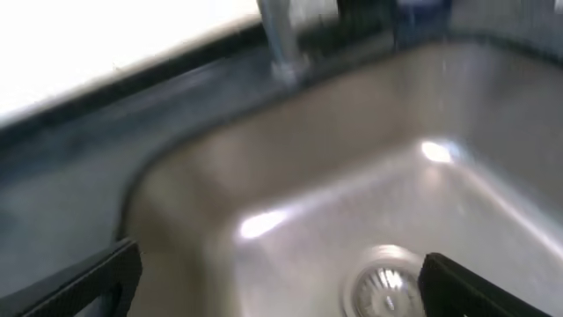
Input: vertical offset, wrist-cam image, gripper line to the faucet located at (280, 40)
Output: up by 4.2 cm
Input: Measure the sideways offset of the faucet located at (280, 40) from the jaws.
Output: left by 0.6 cm
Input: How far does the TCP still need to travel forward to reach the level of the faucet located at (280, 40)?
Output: 28.5 cm
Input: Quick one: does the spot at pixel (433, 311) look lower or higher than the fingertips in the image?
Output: lower
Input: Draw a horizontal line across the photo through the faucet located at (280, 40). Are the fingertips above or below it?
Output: below
